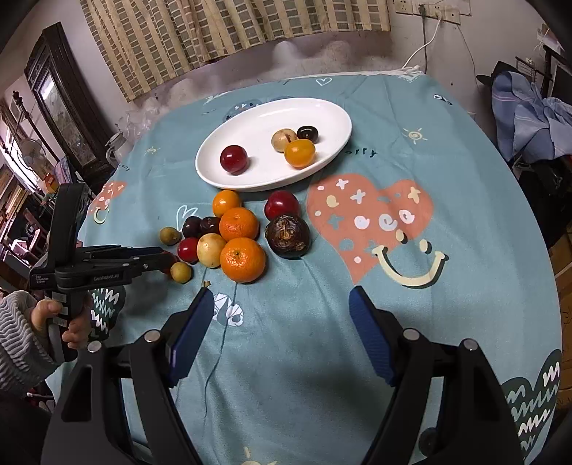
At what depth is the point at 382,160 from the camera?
0.880ft

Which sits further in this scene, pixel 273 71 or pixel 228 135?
pixel 273 71

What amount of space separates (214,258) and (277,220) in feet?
0.261

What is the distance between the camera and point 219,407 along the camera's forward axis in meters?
0.154

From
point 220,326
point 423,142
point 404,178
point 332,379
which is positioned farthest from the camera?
point 423,142

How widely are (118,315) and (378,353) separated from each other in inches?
12.90

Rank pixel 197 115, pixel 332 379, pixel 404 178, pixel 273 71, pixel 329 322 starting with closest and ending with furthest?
1. pixel 332 379
2. pixel 329 322
3. pixel 404 178
4. pixel 197 115
5. pixel 273 71

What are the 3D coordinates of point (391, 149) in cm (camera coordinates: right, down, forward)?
(14.7, -11.5, 27.5)

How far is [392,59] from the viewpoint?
0.728 m

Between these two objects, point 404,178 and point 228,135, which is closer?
point 404,178

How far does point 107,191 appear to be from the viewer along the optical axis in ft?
1.473

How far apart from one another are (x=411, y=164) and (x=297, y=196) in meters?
0.157

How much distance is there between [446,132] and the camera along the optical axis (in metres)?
0.268

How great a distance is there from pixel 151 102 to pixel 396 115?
1.396 m

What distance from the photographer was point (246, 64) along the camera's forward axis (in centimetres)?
87.2

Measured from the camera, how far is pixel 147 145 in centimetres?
52.3

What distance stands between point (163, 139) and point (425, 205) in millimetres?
627

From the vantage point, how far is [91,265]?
0.148 m

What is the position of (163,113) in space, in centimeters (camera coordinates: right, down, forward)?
(-77.0, -75.4, 111.6)

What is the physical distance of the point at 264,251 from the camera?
243 mm

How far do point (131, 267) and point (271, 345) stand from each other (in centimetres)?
15.4

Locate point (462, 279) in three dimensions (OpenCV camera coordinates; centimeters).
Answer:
(16.8, 4.4, 16.2)

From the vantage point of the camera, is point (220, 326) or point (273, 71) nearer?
point (220, 326)
